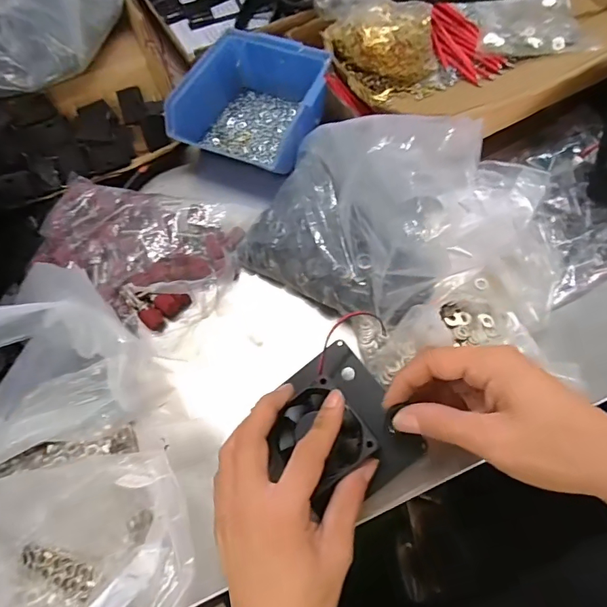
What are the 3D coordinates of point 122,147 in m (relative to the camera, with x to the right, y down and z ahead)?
(-0.183, -0.157, 0.430)

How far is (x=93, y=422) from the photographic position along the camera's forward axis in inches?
10.90

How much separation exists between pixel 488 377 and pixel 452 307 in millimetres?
126

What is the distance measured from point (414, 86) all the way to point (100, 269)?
37.0cm

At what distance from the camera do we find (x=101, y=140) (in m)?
0.42

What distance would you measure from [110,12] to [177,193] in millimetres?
188

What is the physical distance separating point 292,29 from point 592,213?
367mm

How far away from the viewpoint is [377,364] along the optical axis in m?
0.33

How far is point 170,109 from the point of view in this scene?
40.4 cm

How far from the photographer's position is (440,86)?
455 mm

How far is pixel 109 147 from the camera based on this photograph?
0.43 m

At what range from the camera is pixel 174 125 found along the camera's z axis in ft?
1.36

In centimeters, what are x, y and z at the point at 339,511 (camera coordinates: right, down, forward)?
(2.2, 12.8, 26.2)

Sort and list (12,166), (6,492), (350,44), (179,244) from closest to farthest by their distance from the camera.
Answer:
(6,492) → (179,244) → (12,166) → (350,44)

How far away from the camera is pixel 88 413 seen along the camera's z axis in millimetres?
269

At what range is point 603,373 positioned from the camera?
0.32 meters

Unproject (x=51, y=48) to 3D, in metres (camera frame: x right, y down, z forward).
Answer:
(-0.225, -0.227, 0.381)

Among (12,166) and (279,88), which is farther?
(279,88)

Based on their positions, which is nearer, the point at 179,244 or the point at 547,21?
the point at 179,244

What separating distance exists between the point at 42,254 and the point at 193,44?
0.33 m

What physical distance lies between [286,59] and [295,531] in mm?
419

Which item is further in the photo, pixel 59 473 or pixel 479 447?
pixel 59 473

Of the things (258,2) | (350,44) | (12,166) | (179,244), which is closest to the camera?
(179,244)
